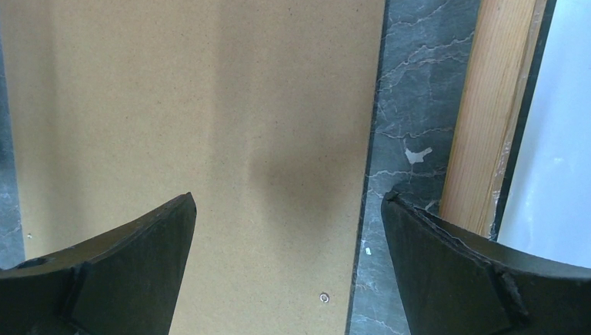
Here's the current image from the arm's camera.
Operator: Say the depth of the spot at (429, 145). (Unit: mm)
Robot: around 142 mm
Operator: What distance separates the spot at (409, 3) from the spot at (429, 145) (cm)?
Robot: around 5.9 cm
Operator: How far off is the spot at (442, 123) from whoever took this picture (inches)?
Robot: around 5.4 in
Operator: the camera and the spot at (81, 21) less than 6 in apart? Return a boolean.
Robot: false
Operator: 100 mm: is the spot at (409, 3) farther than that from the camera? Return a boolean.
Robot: true
